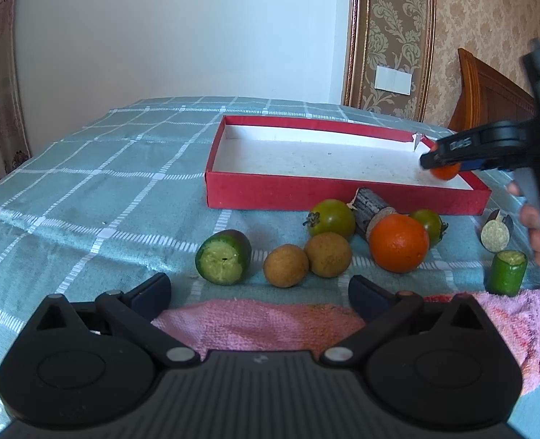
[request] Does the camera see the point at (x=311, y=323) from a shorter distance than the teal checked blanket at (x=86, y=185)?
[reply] Yes
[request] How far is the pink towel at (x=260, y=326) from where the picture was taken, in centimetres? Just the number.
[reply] 11.9
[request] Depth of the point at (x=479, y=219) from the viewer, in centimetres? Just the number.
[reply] 24.1
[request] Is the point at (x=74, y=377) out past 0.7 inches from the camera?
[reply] Yes
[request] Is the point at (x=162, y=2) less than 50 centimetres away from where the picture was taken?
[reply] No
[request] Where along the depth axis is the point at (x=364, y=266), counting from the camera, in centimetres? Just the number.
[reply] 17.6
